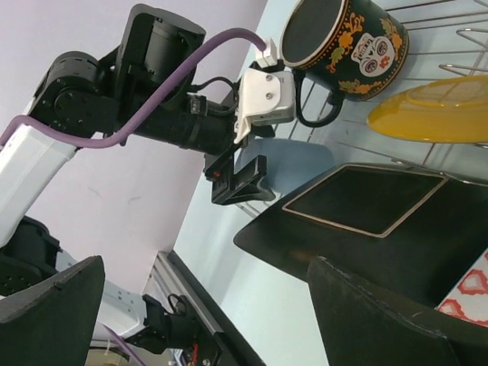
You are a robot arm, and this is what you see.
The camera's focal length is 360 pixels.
Is the tool tip left of the dark mug @ x=343, y=43? True or false? true
hmm, the yellow-centred plate @ x=452, y=111... left of my hand or right? right
left/right distance from the fingertips to the light-blue cup @ x=294, y=161
Measure in mm. No need to be exact. 104 right
How far away along the pointing direction is the dark mug @ x=343, y=43 from the gripper fingertips (mm)? No need to be exact. 304
